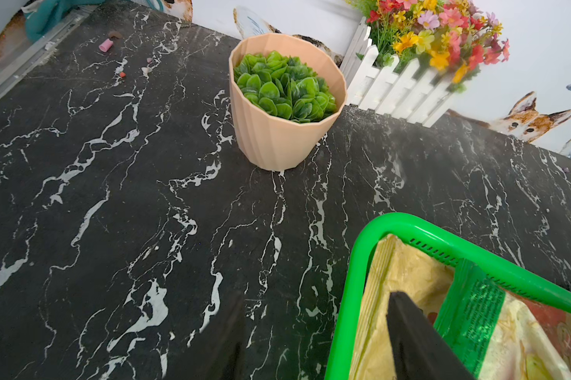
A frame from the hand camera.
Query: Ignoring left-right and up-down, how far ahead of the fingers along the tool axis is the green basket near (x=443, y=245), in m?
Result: About 0.147 m.
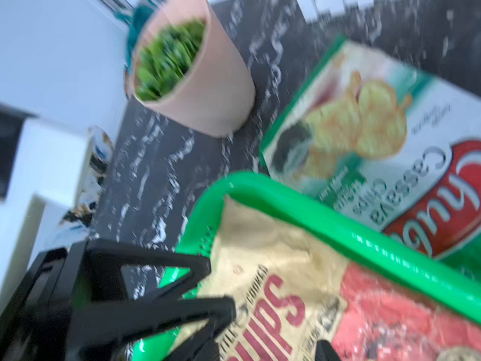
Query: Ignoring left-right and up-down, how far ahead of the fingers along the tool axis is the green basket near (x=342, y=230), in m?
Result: About 0.096 m.
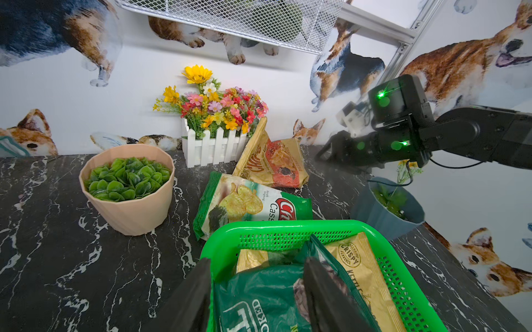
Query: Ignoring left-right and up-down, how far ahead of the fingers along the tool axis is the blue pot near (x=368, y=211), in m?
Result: About 0.291 m.
